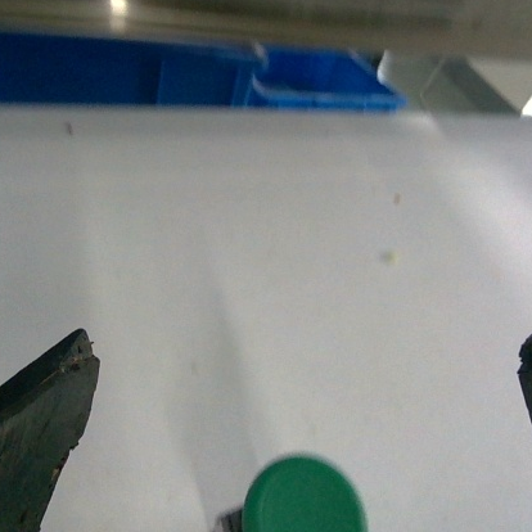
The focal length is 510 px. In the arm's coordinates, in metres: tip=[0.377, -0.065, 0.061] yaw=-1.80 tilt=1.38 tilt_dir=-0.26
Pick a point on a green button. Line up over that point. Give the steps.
Green button: at (305, 500)
Where the gripper would land: (240, 509)
Offset right in the picture ≈ 0.022 m
Offset up in the picture ≈ 0.004 m
Picture right, in the arm's axes = (cos(yaw), sin(yaw)) = (cos(-1.80), sin(-1.80)) = (-0.227, -0.974)
Picture up, in the arm's axes = (-sin(yaw), cos(yaw)) = (0.974, -0.227)
Move = offset right · picture right + offset up · picture up = 0.022 · (-0.227, -0.974) + 0.004 · (0.974, -0.227) = (-0.001, -0.022) m
New position = tip + move = (0.377, -0.065) + (-0.001, -0.022) = (0.376, -0.087) m
Distance to move = √((-0.001)² + (-0.022)²) = 0.022 m
Lined up before the move (within 0.02 m)? 0.022 ≥ 0.02, so no
